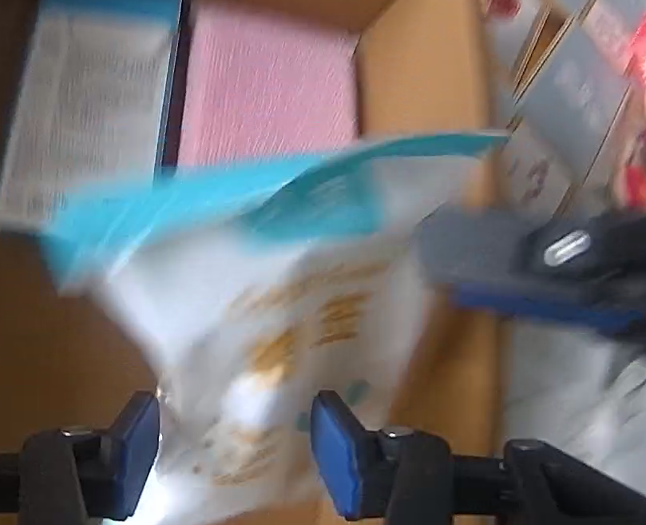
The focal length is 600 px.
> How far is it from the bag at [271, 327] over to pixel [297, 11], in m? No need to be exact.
It comes to 0.20 m.
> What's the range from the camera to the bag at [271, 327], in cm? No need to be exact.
That's 14 cm.
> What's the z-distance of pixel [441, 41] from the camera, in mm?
Around 237 mm.
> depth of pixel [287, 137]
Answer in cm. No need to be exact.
About 27 cm from the camera.
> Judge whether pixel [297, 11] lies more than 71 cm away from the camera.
No.
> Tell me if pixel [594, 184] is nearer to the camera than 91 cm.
Yes.
